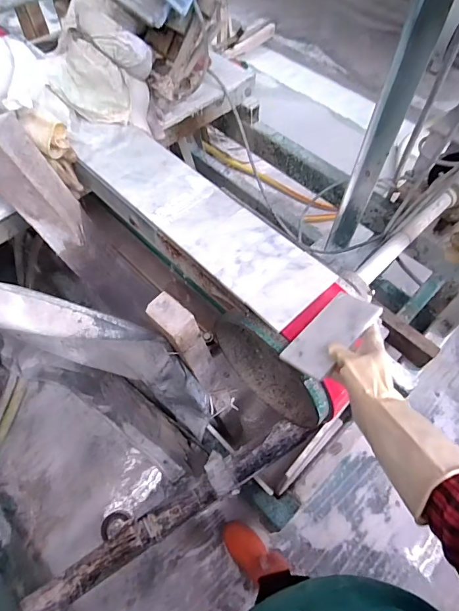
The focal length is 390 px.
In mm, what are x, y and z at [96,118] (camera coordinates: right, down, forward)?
(-290, -409, 851)

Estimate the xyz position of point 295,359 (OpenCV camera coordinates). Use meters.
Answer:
(0.096, 0.079, 0.565)

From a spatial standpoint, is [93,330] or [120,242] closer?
[93,330]

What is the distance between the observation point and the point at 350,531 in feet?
3.83

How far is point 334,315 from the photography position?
0.59 meters

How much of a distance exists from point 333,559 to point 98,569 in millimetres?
666

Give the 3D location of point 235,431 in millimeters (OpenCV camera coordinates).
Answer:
(17, 393, 1216)

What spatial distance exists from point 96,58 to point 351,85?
5.976 feet

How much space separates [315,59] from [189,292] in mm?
2060

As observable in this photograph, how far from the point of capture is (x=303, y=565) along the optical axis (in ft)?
3.65

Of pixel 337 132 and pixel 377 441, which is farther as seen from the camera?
pixel 337 132

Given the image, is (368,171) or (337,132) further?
(337,132)

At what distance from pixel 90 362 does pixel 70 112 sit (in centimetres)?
61.0

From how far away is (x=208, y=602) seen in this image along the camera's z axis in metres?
1.05

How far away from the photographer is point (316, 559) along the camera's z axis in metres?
1.12

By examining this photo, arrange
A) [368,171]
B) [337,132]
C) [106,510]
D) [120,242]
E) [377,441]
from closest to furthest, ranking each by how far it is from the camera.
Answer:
[377,441]
[368,171]
[120,242]
[106,510]
[337,132]

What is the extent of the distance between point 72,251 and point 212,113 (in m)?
0.64

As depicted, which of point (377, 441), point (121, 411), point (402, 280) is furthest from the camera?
point (402, 280)

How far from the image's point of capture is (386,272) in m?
1.65

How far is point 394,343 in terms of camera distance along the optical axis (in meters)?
1.02

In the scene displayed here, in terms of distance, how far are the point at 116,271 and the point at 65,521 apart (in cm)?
79.0

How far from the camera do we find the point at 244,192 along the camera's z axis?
1593mm

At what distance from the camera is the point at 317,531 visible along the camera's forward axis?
1.16 metres
